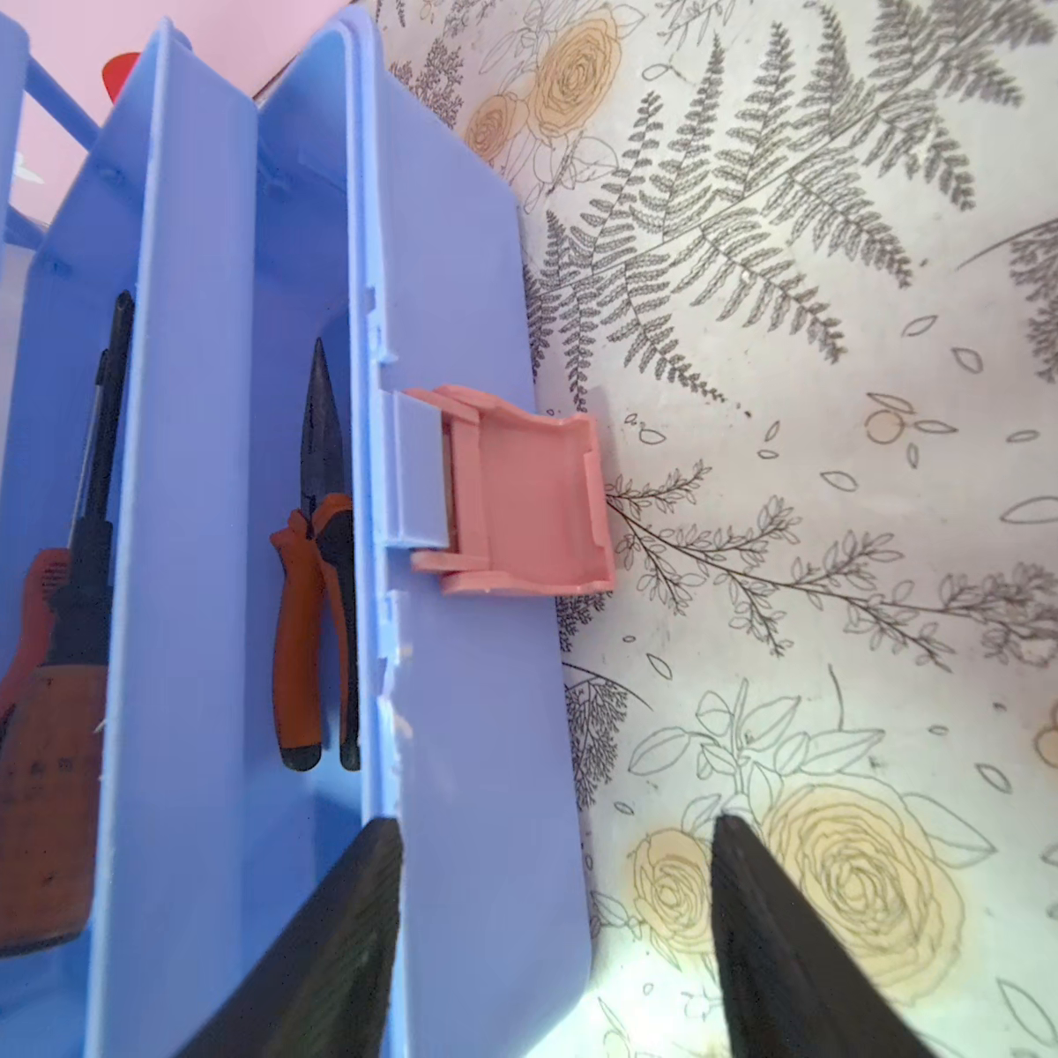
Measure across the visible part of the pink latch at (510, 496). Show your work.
True size ≈ 4.5 cm
Opposite edges: (507, 402), (514, 595)
Size in pixels = √((514 − 507)² + (595 − 402)²) = 193 px
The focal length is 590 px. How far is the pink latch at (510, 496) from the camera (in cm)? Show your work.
Distance from the camera = focal length × true size / size in pixels = 590 × 4.5 / 193 = 13.8 cm
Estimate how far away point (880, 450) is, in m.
0.133
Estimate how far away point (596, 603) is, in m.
0.174
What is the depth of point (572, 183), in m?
0.201
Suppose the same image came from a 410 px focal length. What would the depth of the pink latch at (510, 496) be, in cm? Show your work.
Distance from the camera = focal length × true size / size in pixels = 410 × 4.5 / 193 = 9.6 cm
